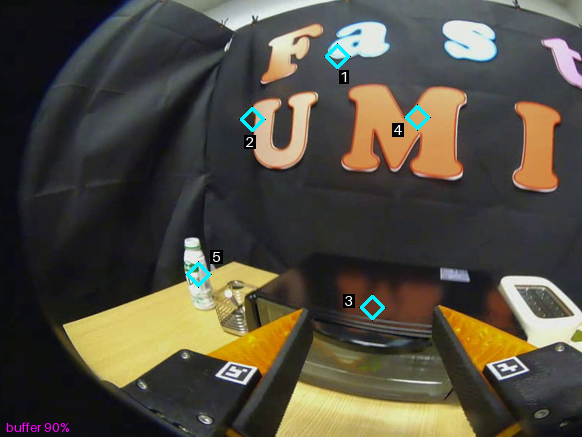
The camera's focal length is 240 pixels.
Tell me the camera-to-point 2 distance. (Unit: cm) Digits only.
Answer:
86.1
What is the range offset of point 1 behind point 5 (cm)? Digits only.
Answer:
17.5
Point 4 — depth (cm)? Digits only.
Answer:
54.2
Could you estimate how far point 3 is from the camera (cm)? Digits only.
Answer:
23.4
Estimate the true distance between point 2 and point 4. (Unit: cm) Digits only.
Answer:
59.5
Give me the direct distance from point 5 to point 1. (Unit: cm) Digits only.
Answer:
84.9
